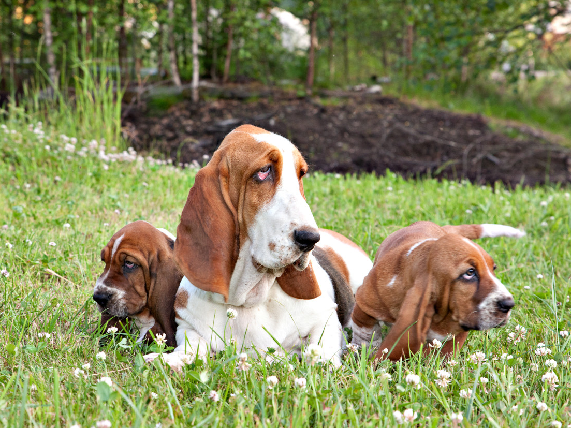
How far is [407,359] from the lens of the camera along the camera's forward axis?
8.96ft

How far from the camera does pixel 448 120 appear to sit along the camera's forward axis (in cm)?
1006

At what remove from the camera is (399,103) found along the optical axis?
11169 millimetres

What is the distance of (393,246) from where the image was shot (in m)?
3.45

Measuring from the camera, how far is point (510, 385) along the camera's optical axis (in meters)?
2.42

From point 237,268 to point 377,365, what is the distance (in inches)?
33.9

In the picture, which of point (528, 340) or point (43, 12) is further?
point (43, 12)

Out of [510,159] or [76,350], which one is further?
[510,159]

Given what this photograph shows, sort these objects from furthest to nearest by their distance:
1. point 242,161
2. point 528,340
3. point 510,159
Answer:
point 510,159, point 528,340, point 242,161

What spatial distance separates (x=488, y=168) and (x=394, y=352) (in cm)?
625

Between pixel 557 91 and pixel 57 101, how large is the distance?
38.2 feet

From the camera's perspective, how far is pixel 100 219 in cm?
507

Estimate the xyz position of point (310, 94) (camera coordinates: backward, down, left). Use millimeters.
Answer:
(-10959, -2436, -520)

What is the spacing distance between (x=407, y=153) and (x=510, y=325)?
5.62 meters

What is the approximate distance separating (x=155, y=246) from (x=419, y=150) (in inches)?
255

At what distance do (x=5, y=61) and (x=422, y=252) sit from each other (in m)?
13.5

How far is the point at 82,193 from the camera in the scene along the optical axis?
18.7 feet

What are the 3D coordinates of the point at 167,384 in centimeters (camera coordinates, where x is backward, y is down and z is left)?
(-232, 74, 51)

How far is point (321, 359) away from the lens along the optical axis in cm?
274

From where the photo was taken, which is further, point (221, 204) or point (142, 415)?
point (221, 204)

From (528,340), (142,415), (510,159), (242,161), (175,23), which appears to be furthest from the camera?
(175,23)

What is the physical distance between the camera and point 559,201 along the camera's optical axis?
5.94 m

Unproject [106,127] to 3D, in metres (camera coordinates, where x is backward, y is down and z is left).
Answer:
(-7.23, -1.17, 2.41)
